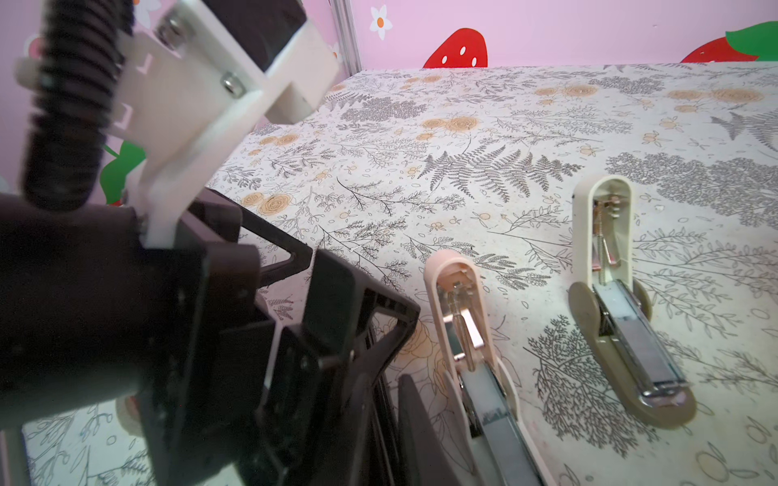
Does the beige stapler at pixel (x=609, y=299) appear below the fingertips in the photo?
no
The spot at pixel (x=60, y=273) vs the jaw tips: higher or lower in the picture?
higher
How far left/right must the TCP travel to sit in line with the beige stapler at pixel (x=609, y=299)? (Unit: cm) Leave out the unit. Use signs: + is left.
-12
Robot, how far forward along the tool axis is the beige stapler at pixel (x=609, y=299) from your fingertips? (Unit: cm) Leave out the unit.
5
